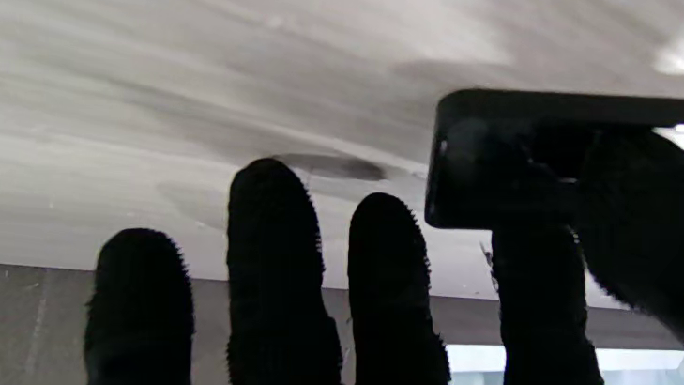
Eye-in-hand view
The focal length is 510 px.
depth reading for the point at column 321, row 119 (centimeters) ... 9.1
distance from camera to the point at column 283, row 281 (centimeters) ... 9.4
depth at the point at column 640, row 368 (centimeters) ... 62.8
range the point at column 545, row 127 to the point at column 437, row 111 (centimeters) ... 1.7
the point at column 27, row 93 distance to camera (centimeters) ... 9.1
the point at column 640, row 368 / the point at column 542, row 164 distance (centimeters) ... 69.9
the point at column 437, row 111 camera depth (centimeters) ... 8.0
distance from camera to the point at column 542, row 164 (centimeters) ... 8.5
